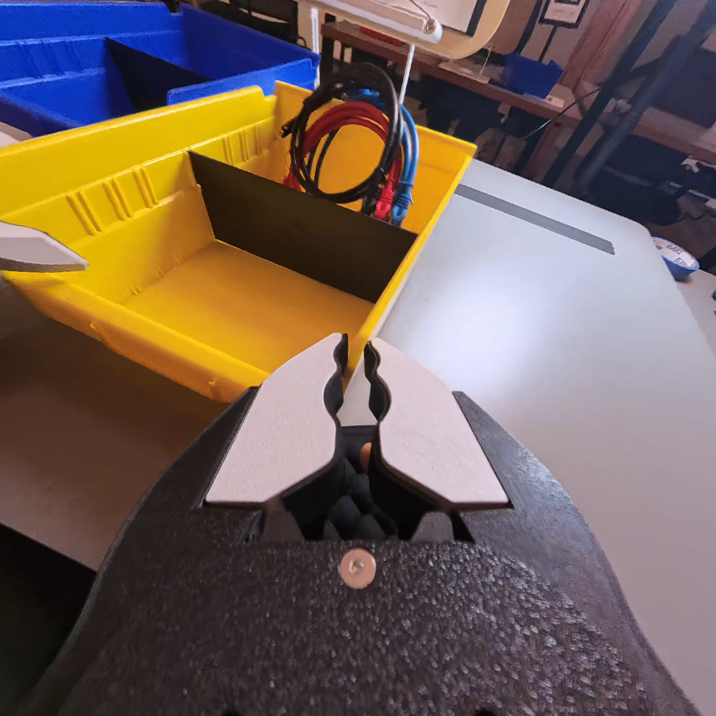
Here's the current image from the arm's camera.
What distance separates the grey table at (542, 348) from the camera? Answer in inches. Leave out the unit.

12.0

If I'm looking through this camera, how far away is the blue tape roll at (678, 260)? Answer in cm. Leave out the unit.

57.3

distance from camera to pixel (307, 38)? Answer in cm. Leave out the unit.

262.3

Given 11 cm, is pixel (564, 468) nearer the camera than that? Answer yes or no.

No.

